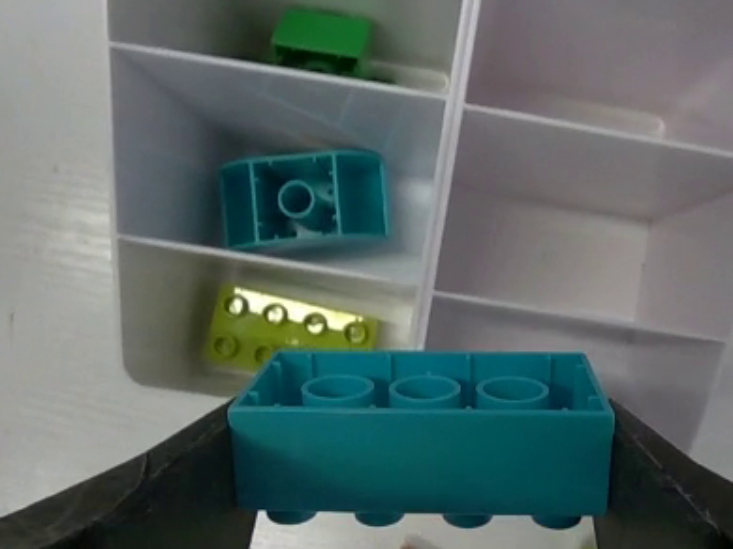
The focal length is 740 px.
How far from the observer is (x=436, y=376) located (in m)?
0.14

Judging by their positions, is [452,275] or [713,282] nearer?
[713,282]

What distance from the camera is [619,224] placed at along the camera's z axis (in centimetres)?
30.6

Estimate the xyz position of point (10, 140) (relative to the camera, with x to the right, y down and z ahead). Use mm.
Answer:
(-149, -56, 333)

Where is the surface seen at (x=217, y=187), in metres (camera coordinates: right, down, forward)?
(-0.058, -0.034, 0.302)

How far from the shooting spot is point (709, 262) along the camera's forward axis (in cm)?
23.6

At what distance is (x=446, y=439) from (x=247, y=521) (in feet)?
0.14

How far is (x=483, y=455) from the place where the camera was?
119 mm

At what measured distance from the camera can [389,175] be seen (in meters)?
0.31

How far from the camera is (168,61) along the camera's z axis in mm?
213

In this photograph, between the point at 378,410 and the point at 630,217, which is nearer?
the point at 378,410

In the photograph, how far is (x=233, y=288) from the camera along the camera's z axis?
0.28m

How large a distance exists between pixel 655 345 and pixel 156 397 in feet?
0.68

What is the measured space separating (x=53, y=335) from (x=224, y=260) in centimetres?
11.9

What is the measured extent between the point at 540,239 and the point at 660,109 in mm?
72

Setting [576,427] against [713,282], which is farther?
[713,282]

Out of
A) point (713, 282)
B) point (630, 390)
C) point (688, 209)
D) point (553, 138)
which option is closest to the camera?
point (553, 138)

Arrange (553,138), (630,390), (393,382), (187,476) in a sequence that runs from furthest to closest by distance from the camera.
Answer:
(630,390), (553,138), (393,382), (187,476)

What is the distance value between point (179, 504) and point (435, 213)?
0.13m

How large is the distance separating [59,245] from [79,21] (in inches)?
3.74

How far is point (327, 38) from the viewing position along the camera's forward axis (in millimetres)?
266

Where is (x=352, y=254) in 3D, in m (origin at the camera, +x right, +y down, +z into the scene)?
(-0.005, -0.008, 0.308)

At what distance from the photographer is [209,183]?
0.970ft
